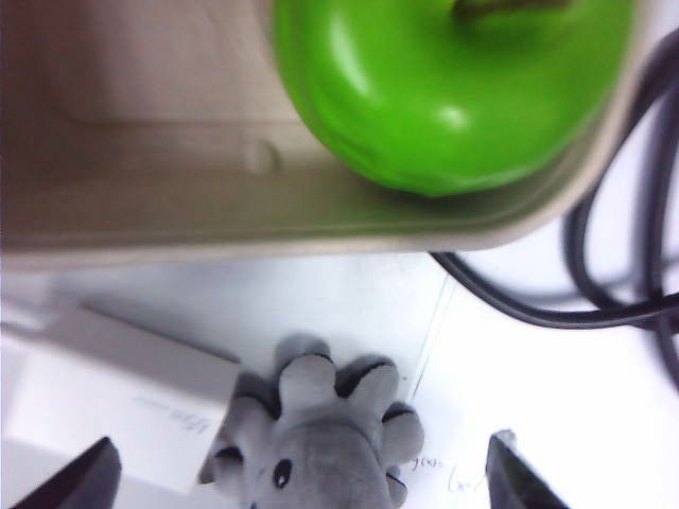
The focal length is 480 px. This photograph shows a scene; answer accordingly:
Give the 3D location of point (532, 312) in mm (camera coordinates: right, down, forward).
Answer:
(72, 23, 187)

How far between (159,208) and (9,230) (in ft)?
0.11

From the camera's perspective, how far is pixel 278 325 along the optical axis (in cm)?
19.2

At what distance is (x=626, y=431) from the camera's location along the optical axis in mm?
216

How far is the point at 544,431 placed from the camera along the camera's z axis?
0.702ft

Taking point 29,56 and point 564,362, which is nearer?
point 29,56

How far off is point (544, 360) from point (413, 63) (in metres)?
0.15

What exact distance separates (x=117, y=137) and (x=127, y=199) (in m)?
0.03

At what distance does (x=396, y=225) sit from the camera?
129 mm

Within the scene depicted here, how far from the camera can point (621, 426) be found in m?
0.21

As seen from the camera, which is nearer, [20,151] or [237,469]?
[20,151]

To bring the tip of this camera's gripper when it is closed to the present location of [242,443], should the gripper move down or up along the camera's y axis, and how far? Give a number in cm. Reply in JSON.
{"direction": "down", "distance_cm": 3.5}

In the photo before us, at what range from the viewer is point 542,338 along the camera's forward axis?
0.20 m

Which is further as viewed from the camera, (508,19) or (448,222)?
(448,222)

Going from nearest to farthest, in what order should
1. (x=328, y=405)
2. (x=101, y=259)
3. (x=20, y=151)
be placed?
(x=101, y=259) → (x=20, y=151) → (x=328, y=405)

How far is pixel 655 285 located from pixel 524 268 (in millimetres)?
50

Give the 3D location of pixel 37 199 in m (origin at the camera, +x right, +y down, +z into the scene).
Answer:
(-0.082, -0.014, 0.129)

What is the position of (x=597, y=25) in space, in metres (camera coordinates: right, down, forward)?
(0.049, -0.044, 0.093)

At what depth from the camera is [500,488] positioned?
85mm

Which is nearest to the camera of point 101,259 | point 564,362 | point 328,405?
point 101,259

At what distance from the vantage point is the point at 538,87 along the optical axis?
0.316 ft

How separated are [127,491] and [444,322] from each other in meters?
0.14

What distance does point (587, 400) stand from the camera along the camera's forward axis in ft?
0.69

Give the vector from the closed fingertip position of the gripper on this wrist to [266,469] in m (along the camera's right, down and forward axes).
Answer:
(-0.018, 0.038, 0.073)

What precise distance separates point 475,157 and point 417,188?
0.066 feet

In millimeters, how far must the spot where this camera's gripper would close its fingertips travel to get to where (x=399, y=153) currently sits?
63

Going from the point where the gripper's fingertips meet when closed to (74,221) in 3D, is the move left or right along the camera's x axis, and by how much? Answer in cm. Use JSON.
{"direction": "left", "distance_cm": 6.0}
